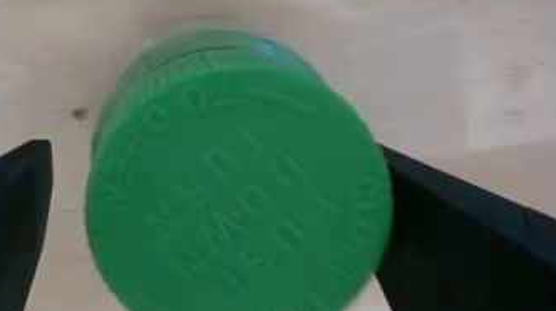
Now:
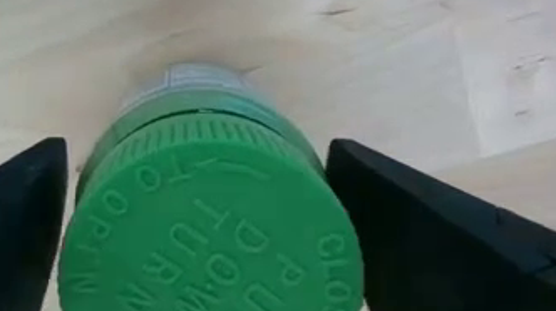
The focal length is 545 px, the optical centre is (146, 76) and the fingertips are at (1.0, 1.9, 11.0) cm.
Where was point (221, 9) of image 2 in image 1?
out of view
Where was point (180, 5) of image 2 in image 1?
out of view
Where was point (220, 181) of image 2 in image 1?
[265, 111]
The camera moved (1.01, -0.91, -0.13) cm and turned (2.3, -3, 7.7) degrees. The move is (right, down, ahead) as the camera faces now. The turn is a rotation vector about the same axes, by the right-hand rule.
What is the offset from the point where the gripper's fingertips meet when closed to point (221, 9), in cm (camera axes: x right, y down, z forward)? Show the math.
Match in image 1: out of view, so can't triangulate
Depth ≈ 16.6 cm
Right of the camera = (x - centre x) × depth / focal length = (221 - 146) × 16.6 / 545 = 2.3 cm
Down from the camera = (y - centre y) × depth / focal length = (9 - 76) × 16.6 / 545 = -2.0 cm
From the fingertips = (right, down, depth) - fingertips = (2.3, -2.0, 16.6) - (1.0, 1.9, 11.0) = (1.3, -3.9, 5.6) cm
Between the fingers? no
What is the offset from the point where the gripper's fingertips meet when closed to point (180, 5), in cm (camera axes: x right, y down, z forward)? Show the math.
Match in image 1: out of view, so can't triangulate
Depth ≈ 16.6 cm
Right of the camera = (x - centre x) × depth / focal length = (180 - 146) × 16.6 / 545 = 1.0 cm
Down from the camera = (y - centre y) × depth / focal length = (5 - 76) × 16.6 / 545 = -2.2 cm
From the fingertips = (right, down, depth) - fingertips = (1.0, -2.2, 16.6) - (1.0, 1.9, 11.0) = (0.0, -4.1, 5.6) cm
Between the fingers? no
